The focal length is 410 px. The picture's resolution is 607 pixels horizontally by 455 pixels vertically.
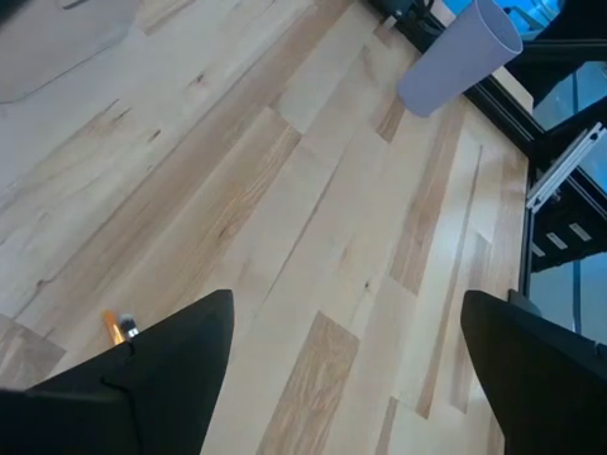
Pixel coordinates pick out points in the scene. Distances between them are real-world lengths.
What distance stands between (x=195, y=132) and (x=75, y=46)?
3.88 inches

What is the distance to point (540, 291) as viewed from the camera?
2.061 m

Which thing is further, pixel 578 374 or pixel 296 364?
pixel 296 364

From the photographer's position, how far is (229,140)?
352 millimetres

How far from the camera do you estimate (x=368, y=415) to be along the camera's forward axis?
31.7cm

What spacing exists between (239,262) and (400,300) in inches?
6.32

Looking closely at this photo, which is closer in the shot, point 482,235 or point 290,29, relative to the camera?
point 290,29

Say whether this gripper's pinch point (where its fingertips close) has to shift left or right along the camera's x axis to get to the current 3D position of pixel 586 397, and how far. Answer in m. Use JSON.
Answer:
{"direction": "right", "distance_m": 0.031}

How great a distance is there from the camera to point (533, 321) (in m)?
0.084

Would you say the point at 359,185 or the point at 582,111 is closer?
the point at 359,185

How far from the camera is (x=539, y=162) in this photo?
63.0cm

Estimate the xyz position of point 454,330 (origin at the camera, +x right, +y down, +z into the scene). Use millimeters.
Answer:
(151, 103, 402)

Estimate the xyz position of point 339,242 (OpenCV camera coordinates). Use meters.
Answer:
(0.033, 0.013, 0.371)

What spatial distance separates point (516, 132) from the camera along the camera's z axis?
622 mm

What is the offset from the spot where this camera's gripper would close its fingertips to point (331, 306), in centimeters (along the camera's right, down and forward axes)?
(0.9, 4.6, 23.1)

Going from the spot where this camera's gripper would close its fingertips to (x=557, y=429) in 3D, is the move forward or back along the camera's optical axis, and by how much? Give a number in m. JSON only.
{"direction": "back", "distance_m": 0.038}

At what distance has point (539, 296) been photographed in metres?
2.044

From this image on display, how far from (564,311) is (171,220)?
2.393m

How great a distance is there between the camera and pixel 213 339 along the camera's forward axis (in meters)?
0.088

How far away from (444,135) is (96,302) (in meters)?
0.453

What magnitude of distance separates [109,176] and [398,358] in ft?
0.892

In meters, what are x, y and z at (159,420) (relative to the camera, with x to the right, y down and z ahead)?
(-0.023, 0.031, 0.066)

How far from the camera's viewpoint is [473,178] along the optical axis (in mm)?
531

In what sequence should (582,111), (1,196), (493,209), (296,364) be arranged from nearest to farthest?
(1,196) < (296,364) < (493,209) < (582,111)

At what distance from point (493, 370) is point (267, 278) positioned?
0.239 m

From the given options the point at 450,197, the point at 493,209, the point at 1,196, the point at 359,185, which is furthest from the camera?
the point at 493,209

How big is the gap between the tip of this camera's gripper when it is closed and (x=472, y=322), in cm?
2.9
